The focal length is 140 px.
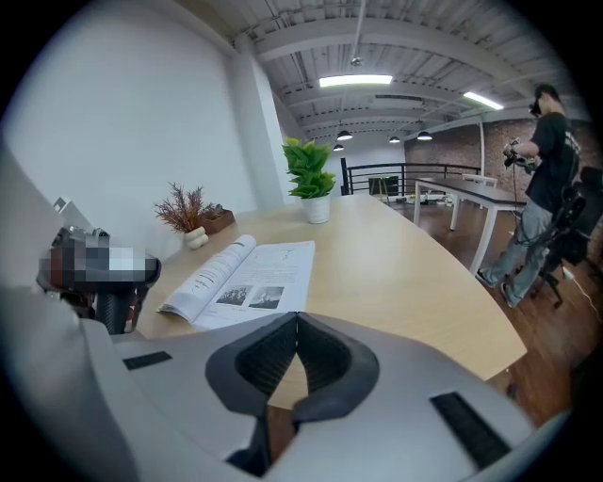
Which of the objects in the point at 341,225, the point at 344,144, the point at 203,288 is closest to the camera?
the point at 203,288

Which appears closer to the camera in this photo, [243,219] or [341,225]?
[341,225]

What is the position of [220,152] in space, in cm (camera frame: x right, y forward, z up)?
(-61.9, 93.6, 73.0)

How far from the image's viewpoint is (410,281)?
195mm

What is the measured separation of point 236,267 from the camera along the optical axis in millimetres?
309

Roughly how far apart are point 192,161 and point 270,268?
0.924 meters

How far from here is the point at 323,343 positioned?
7.5 centimetres

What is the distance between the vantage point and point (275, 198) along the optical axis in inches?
59.64

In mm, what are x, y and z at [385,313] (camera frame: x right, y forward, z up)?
(115, 161, -94)

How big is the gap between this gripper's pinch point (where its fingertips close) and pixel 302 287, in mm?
118

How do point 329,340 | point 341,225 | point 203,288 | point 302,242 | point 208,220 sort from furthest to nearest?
point 208,220, point 341,225, point 302,242, point 203,288, point 329,340

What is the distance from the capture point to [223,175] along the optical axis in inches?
38.81

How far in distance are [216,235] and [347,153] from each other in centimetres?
573.6

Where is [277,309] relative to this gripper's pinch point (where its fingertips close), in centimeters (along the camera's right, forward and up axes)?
(-2.3, 8.4, -4.0)

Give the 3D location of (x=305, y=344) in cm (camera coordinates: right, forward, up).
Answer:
(0.5, 9.1, -7.3)

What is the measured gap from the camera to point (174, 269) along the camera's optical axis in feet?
1.353

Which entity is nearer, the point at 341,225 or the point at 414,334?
the point at 414,334

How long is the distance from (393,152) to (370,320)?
6.757 m

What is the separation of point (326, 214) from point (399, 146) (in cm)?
670.0

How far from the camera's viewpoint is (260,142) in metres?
1.259

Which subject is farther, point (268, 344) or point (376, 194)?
point (376, 194)

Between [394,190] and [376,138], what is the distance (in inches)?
107.89

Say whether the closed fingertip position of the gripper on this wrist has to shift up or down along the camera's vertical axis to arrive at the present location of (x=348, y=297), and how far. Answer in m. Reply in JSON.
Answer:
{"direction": "down", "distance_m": 0.028}

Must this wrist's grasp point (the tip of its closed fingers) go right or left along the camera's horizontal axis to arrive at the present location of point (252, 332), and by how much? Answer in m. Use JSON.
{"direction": "left", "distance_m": 0.021}

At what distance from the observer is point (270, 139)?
4.207ft

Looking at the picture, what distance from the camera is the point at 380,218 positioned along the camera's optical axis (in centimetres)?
43.6

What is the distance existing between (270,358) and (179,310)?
0.666ft
